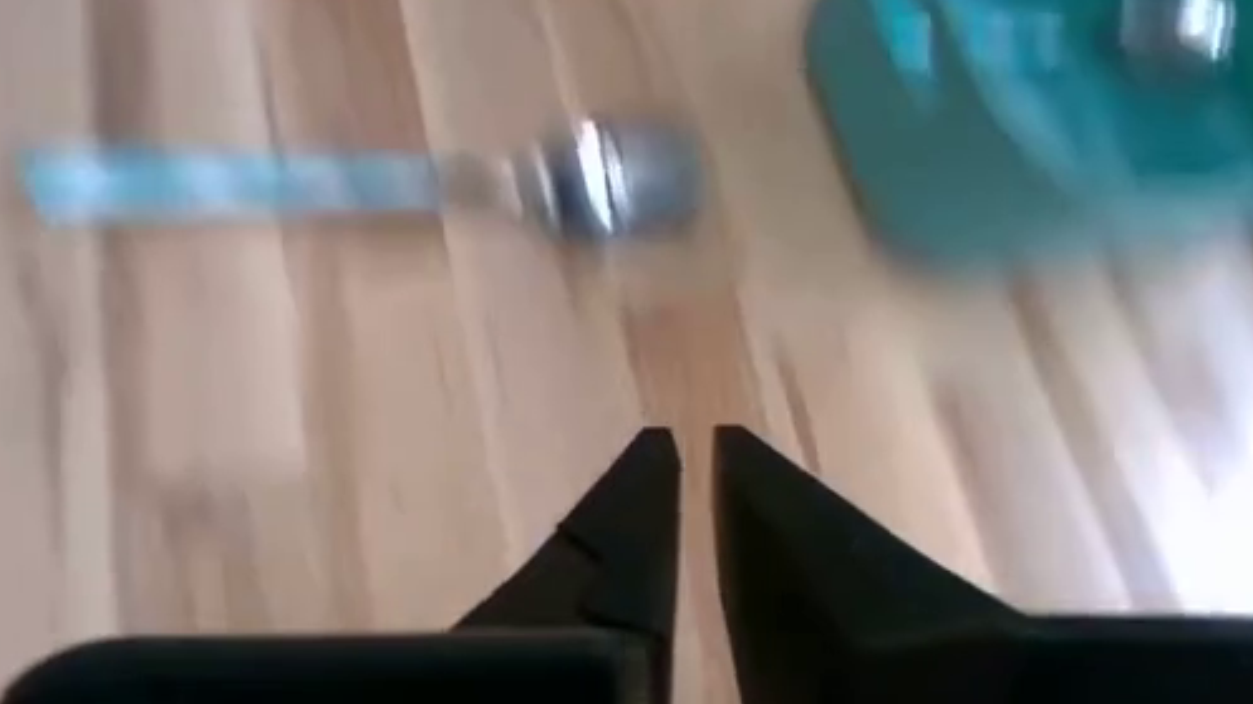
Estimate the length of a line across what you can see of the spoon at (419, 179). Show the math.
Physical size ≈ 18.1 cm
Edges: (23, 179), (697, 179)
Size in the image = 697 - 23 = 674 px
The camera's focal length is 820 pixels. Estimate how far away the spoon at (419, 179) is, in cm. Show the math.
Depth = focal length · physical size / size in the image = 820 · 18.1 / 674 = 22.0 cm
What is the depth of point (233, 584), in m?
0.190
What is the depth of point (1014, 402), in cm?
25.9
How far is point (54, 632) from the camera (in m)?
0.178
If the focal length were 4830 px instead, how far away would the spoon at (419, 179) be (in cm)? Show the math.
Depth = focal length · physical size / size in the image = 4830 · 18.1 / 674 = 129.7 cm
